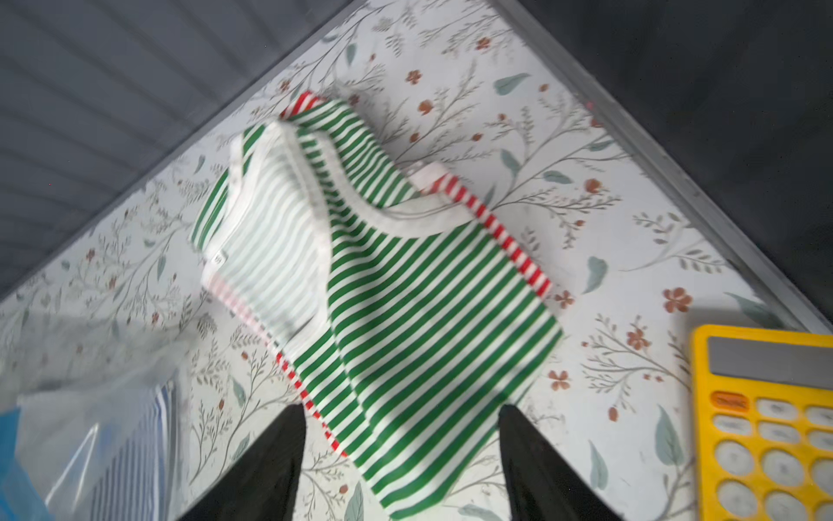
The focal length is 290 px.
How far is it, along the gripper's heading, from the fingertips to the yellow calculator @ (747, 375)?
I'd say 0.063 m.

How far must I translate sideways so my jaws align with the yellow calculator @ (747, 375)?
Maybe 0.200 m right.

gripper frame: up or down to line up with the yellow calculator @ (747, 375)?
Shift down.

